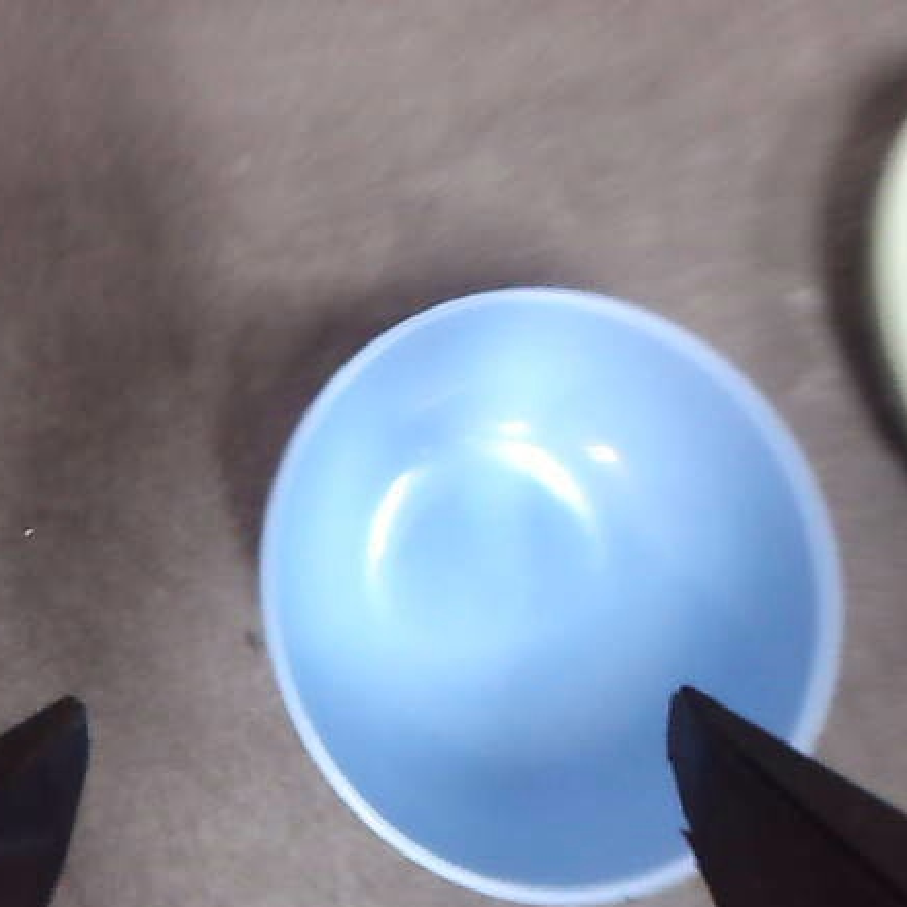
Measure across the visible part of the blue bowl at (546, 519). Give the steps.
Actual size ≈ 14.0 cm
Opposite edges: (346, 802), (744, 377)
Apparent size = √((744 - 346)² + (802 - 377)²) = 582 px
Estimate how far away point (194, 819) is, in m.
0.239
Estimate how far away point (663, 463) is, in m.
0.251
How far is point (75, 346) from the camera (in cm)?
25.0
